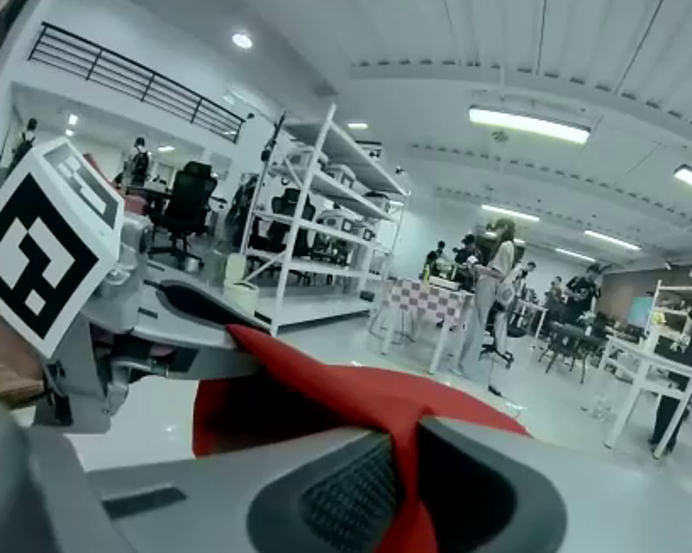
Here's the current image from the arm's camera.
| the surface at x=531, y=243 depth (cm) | 401 |
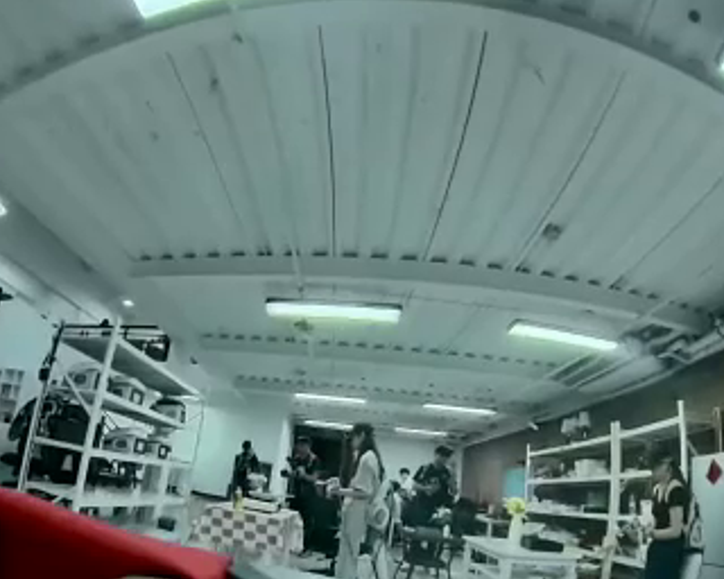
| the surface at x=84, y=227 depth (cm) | 246 |
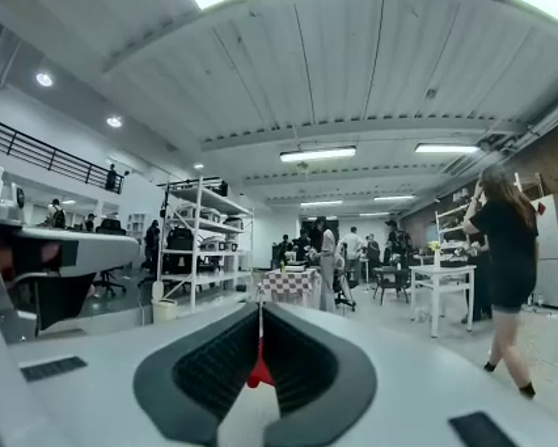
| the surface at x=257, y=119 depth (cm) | 275 |
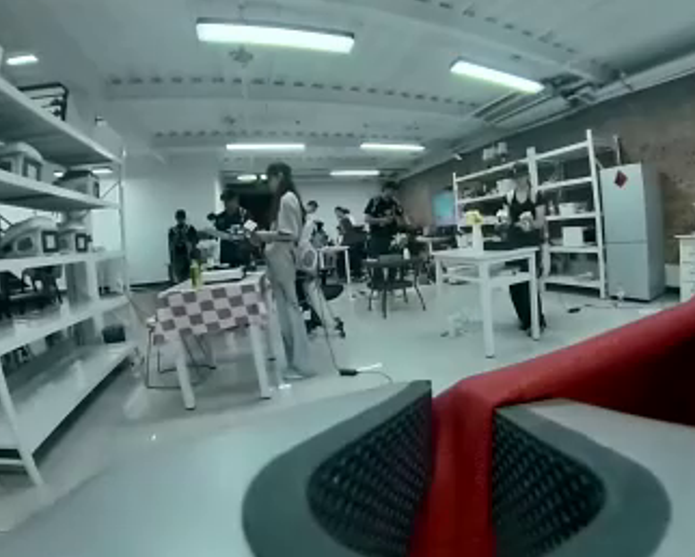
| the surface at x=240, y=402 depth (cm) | 241 |
